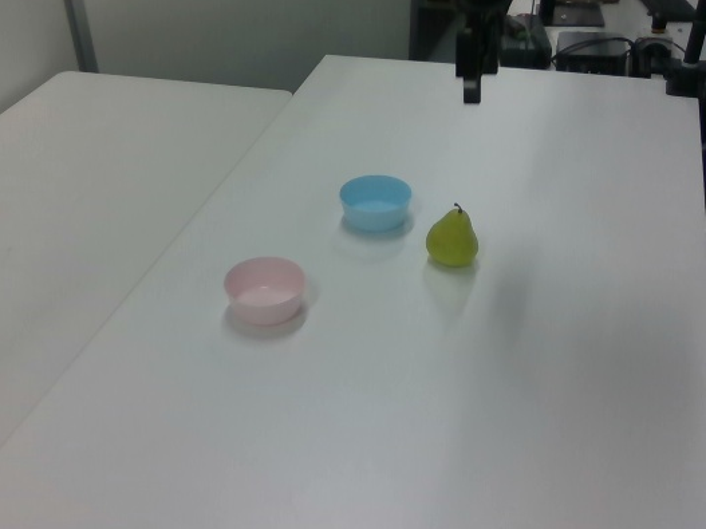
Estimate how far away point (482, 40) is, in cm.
103.2
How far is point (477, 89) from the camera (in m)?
1.05
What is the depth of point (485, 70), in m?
1.13
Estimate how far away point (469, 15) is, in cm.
101.3
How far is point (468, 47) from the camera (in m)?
1.01
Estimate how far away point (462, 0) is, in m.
1.01
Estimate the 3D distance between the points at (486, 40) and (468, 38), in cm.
4.4
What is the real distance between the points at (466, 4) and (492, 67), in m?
0.14
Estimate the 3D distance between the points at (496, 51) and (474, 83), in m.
0.10
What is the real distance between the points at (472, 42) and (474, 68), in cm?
3.3
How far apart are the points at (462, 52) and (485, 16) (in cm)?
5.8
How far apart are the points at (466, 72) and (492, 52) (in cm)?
11.9
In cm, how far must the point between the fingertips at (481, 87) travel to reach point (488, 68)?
4.5
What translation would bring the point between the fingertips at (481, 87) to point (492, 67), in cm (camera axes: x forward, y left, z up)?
2.3, -2.1, 3.3
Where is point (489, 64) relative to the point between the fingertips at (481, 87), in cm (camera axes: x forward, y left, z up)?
2.3, -1.7, 3.7
